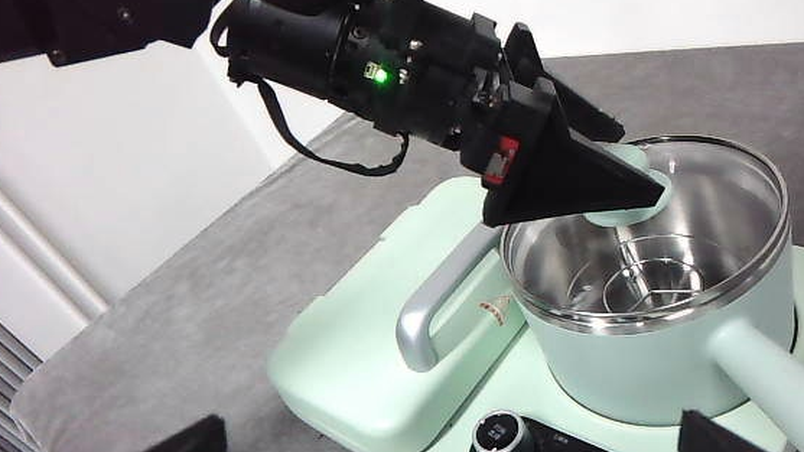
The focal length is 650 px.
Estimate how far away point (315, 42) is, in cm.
28.6
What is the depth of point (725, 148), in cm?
37.6
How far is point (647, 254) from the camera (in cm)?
39.7
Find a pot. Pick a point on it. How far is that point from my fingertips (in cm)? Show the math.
Where the fingertips would meet: pixel (456, 434), depth ≈ 12.3 cm
Pot: pixel (660, 315), depth ≈ 31.3 cm
Ahead = object depth - fingertip depth = 31.3 - 12.3 = 19.0 cm
Right of the fingertips ≈ 9.9 cm
Down from the fingertips ≈ -1.2 cm
Distance = √(ahead² + right² + down²) = √(19.0² + 9.9² + (-1.2)²) = 21.5 cm
